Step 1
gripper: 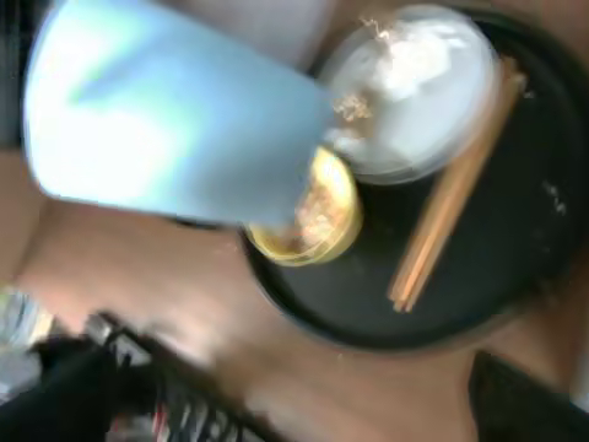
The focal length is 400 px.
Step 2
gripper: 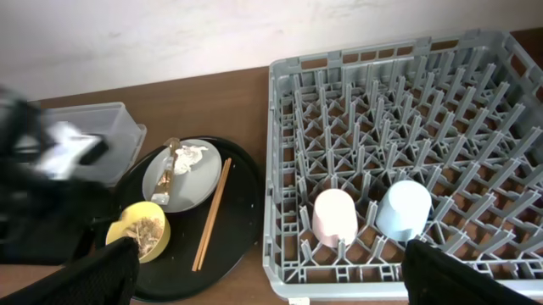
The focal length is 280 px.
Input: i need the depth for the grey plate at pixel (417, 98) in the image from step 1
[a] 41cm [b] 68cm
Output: [a]
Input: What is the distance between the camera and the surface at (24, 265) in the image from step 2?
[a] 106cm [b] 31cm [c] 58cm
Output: [c]
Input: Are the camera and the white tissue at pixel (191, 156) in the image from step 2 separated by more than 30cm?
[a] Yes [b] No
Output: [a]
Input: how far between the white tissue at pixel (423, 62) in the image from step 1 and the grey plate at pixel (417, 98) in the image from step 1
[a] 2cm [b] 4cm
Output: [b]
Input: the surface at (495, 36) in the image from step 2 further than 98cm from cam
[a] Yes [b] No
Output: [b]
